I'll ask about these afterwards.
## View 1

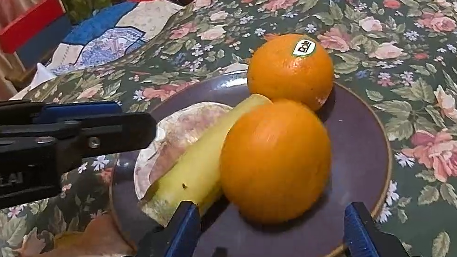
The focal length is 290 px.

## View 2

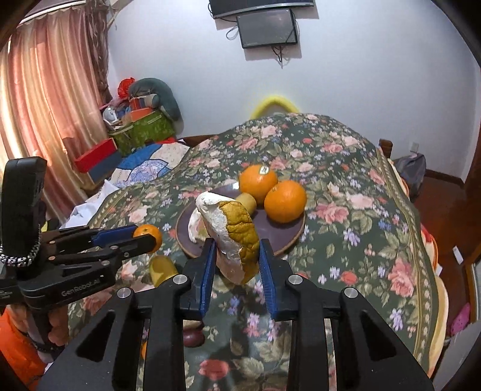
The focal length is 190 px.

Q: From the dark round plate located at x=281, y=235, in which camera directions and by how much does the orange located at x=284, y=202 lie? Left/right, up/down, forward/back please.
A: right: 0.3 centimetres; up: 4.3 centimetres; back: 0.1 centimetres
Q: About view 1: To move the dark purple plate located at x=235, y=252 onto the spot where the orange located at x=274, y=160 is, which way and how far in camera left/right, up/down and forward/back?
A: right: 2.0 centimetres; up: 5.1 centimetres; back: 1.2 centimetres
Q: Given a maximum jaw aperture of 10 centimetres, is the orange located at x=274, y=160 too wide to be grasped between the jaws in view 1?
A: no
